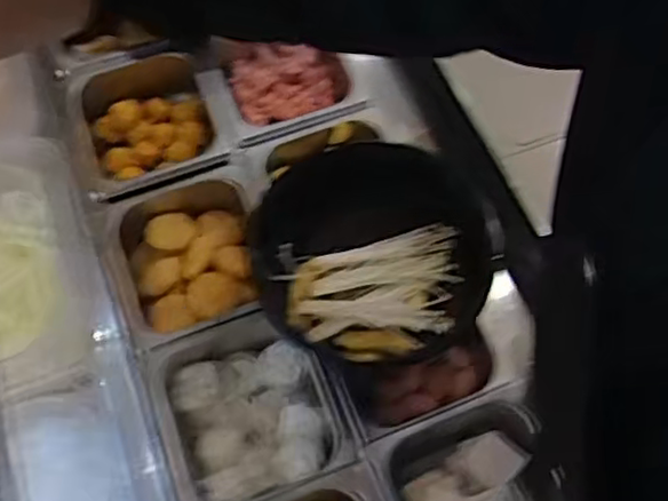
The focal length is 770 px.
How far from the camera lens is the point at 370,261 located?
28.89 inches

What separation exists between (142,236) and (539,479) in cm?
46.7

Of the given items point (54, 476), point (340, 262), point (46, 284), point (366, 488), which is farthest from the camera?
point (340, 262)

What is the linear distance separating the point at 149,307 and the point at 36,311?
0.250 metres

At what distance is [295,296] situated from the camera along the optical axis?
0.711 meters

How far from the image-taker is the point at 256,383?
2.448 feet

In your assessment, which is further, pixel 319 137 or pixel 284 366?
pixel 319 137

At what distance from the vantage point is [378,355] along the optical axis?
0.695 metres

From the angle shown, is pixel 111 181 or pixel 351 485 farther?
pixel 111 181

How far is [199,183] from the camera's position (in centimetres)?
82.4

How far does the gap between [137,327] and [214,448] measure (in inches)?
5.35

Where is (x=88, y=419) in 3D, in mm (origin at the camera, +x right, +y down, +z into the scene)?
(-153, 106, 490)

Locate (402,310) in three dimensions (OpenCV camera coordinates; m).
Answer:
(0.063, 0.055, 0.708)

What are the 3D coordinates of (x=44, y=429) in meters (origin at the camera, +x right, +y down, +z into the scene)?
(-0.177, 0.109, 0.479)

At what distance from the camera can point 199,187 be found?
825 millimetres

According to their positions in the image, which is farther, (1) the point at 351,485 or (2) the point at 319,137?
(2) the point at 319,137

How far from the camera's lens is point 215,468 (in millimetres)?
719

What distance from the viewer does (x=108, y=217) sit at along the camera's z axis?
0.808 m

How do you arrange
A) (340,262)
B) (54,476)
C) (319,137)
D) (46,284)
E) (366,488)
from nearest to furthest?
1. (54,476)
2. (46,284)
3. (366,488)
4. (340,262)
5. (319,137)

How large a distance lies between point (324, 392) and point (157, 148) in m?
0.394

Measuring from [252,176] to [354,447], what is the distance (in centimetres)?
31.8

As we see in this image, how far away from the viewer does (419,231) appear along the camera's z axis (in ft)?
2.477
